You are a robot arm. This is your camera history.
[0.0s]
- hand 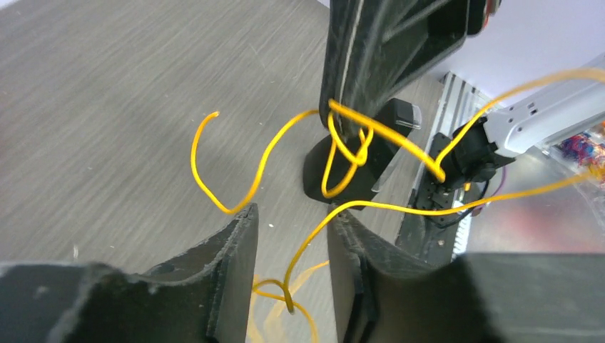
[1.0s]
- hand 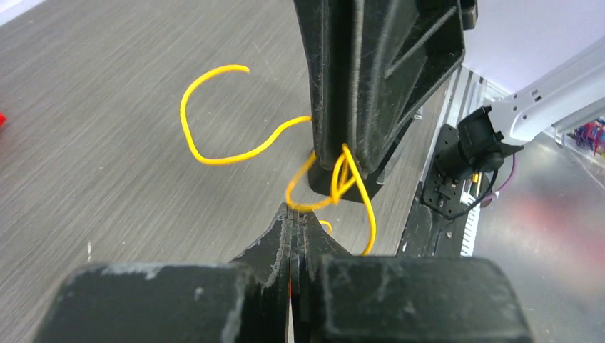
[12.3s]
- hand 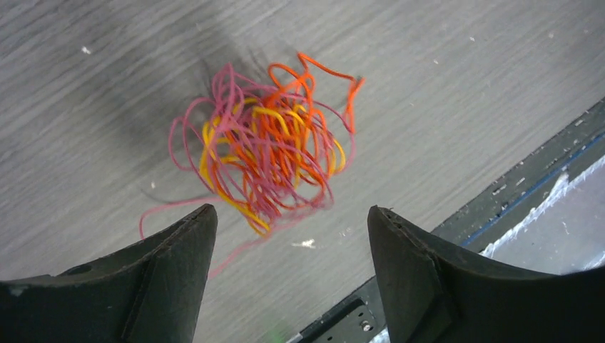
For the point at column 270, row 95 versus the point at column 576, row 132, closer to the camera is the point at column 270, row 95.
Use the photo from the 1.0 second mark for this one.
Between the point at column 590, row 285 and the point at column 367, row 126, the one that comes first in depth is the point at column 367, row 126.
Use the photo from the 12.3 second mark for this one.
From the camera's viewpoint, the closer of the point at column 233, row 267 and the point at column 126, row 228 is the point at column 126, row 228.
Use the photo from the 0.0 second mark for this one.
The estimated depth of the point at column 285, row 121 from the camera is 21.2in.
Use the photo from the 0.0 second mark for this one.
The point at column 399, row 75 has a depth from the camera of 5.2in.
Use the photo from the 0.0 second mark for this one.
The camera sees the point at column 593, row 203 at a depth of 28.4in.
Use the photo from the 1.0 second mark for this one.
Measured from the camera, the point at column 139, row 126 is 18.1in away.
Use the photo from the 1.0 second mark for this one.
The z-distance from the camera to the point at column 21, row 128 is 16.3in.
